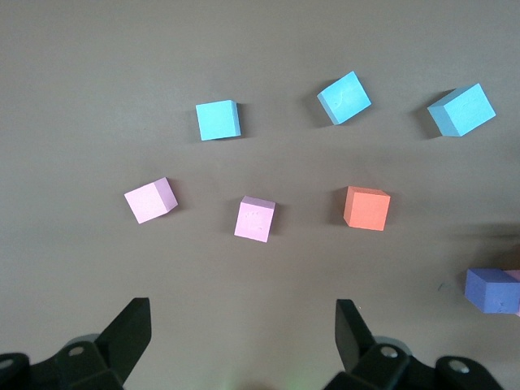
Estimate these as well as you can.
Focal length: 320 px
Making a two-panel strip of the orange block at (367, 205) and the purple block at (491, 290) arranged as they are in the photo, which panel goes on the right, the orange block at (367, 205) or the purple block at (491, 290)?
the purple block
If the gripper were lined up over the pink block at (152, 199) but meant to reach the orange block at (367, 205), which way should it shift in the image, left or right?
right
A puck slides from the light blue block at (465, 109) horizontally toward the left border of the image. Will it go over the image's central vertical line?
yes
Once the picture is rotated 180 degrees, which would have the smaller top-origin y pixel value, the orange block at (367, 205) or the light blue block at (465, 109)?
the orange block
To touch the purple block at (491, 290) and then the pink block at (152, 199), should the gripper travel to the right or left?
left
A curtain is lowered over the photo from its top edge. Which of the orange block at (367, 205) or the light blue block at (465, 109) gets covered first?
the light blue block
